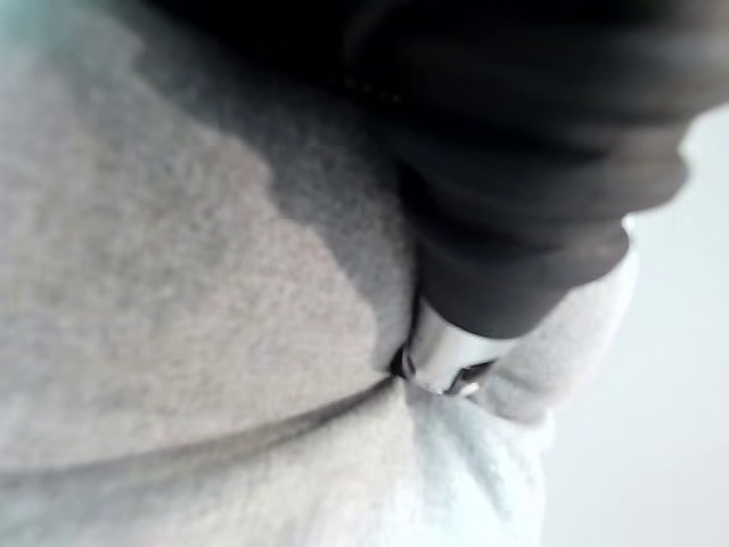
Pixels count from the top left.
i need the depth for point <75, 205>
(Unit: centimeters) around 4.9 centimeters
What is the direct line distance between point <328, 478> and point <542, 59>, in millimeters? around 81 millimeters
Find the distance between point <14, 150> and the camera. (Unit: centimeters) around 4.3 centimeters
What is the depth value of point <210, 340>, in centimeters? around 6.3 centimeters
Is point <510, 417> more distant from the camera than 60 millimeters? yes
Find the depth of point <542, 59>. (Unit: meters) around 0.041 meters
